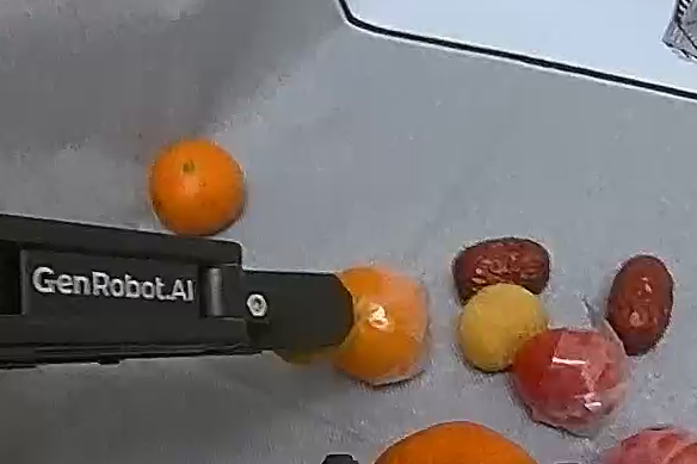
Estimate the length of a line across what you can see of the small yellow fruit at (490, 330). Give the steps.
Actual size ≈ 2.9 cm
Edges: (464, 358), (529, 291)
Size in the image = sqrt((529 - 464)^2 + (358 - 291)^2) = 93 px
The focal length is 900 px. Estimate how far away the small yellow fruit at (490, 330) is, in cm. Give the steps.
Depth = focal length * actual size / size in the image = 900 * 2.9 / 93 = 28.1 cm
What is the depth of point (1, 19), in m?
0.276
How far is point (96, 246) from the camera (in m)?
0.132
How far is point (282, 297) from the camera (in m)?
0.197
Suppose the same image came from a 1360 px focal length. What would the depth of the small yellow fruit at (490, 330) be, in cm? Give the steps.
Depth = focal length * actual size / size in the image = 1360 * 2.9 / 93 = 42.4 cm
